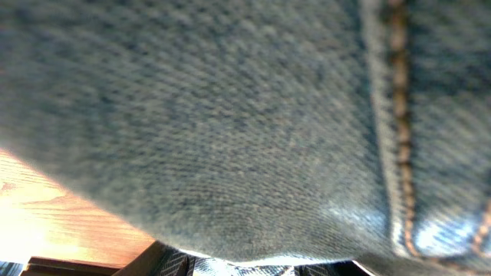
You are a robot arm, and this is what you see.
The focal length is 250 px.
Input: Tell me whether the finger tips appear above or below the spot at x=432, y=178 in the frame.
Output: below
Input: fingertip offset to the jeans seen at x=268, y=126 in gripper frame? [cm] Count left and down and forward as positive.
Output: [-0.6, -5.0, -1.9]
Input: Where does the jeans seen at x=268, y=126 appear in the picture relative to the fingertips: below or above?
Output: above
